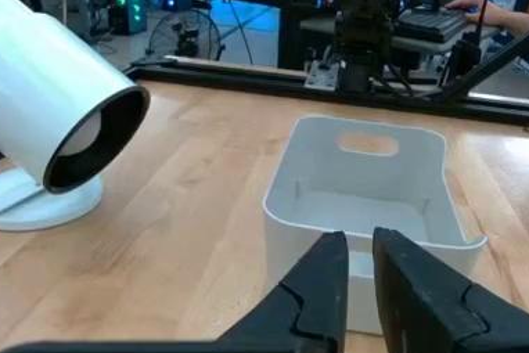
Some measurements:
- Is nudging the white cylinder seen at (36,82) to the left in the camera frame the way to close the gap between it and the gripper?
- No.
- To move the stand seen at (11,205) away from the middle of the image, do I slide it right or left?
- Left.
